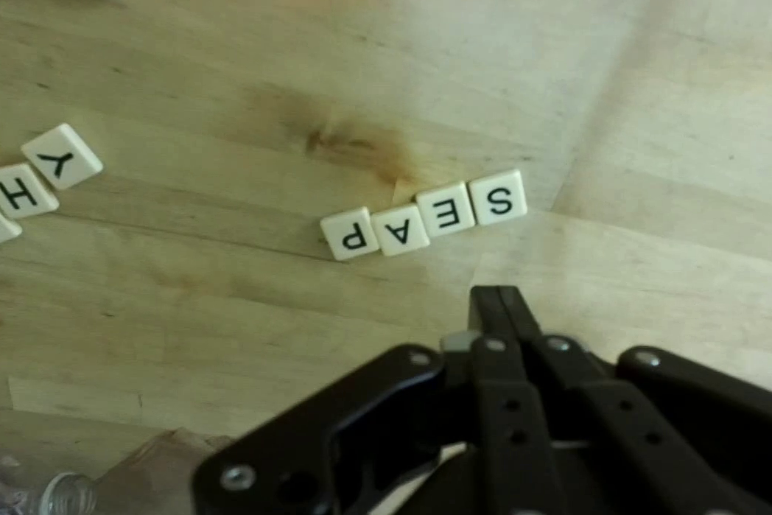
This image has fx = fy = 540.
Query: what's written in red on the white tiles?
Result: the letters on the tiles are black, not red.
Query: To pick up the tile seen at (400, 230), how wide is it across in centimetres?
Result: The tile seen at (400, 230): about 2cm.
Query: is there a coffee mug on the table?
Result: no, there isn't one
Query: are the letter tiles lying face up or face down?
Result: they're lying face up with their letters showing.
